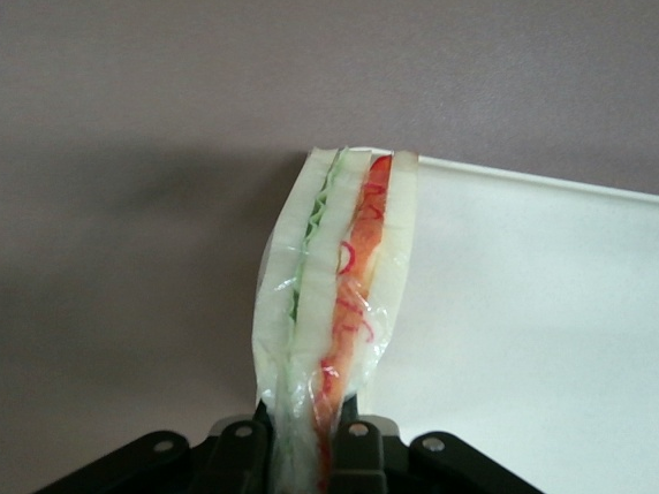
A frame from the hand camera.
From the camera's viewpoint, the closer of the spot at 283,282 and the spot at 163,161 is the spot at 283,282.
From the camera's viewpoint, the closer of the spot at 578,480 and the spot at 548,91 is the spot at 548,91.
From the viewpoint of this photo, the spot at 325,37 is 21.2cm away.
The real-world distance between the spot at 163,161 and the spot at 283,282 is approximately 12.5cm.
